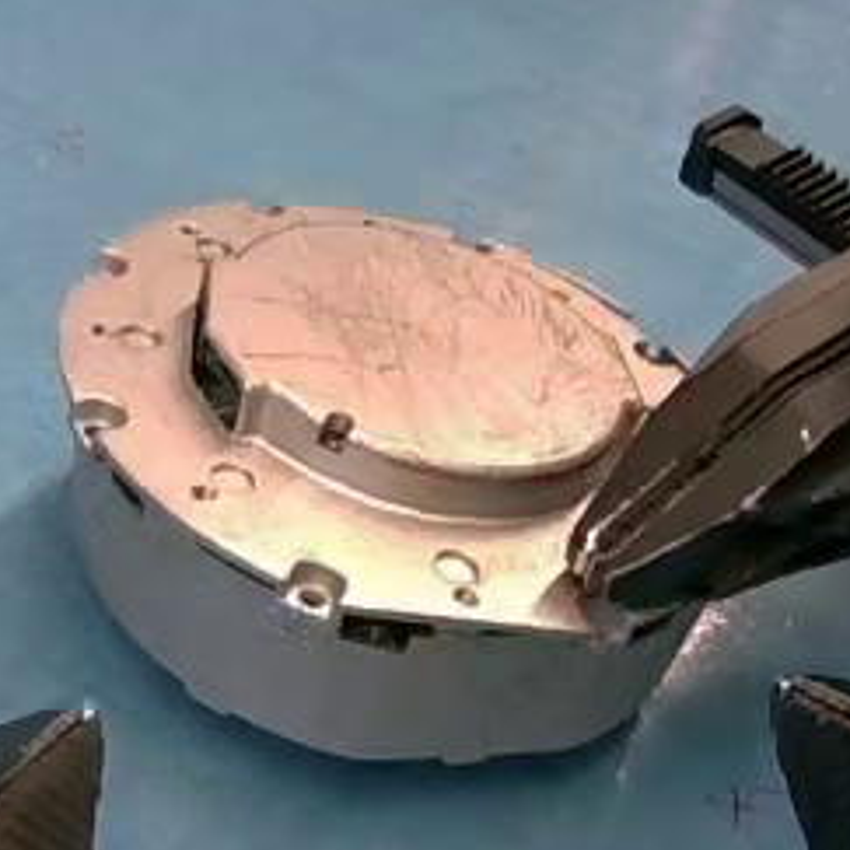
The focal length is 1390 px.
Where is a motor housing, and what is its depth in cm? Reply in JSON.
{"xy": [316, 641], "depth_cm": 16.3}
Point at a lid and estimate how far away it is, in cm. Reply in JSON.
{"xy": [421, 362], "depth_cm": 18.0}
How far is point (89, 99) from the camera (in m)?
0.31
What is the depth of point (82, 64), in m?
0.32
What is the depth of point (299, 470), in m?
0.17
